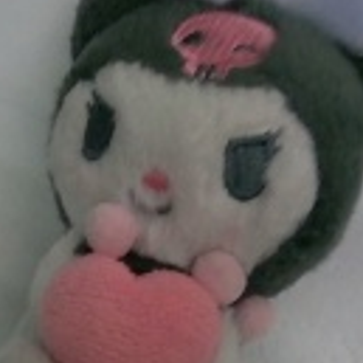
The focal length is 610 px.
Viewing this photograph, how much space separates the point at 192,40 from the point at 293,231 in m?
0.039

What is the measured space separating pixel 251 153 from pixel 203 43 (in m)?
0.024

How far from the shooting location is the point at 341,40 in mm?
123

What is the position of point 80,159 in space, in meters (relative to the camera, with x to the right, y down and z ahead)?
(-0.019, -0.004, 0.113)

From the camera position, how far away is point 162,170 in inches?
4.18

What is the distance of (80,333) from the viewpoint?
94 millimetres

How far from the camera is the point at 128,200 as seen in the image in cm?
10.8

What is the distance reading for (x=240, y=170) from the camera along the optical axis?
10.5 centimetres

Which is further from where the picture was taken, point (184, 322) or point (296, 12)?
point (296, 12)

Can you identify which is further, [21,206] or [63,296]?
[21,206]

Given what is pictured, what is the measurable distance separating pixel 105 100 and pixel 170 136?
1.6cm

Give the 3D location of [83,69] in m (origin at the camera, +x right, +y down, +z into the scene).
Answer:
(-0.019, -0.022, 0.120)

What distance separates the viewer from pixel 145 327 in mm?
94

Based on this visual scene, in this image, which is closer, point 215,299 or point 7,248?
point 215,299

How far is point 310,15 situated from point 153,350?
2.69 inches

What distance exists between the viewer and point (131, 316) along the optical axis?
95 millimetres

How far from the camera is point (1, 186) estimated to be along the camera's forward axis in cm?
15.2
